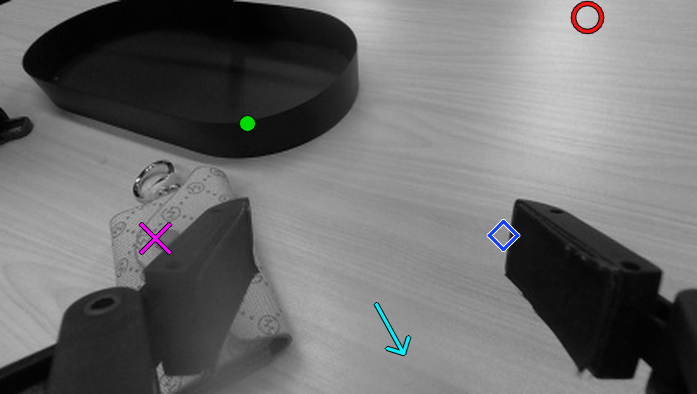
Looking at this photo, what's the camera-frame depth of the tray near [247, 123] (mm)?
213mm
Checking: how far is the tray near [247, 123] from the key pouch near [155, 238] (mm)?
85mm
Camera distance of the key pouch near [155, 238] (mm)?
161mm
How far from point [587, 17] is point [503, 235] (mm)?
255mm
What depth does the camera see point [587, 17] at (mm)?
310mm
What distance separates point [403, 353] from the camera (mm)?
148mm
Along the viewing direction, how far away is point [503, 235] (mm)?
180mm
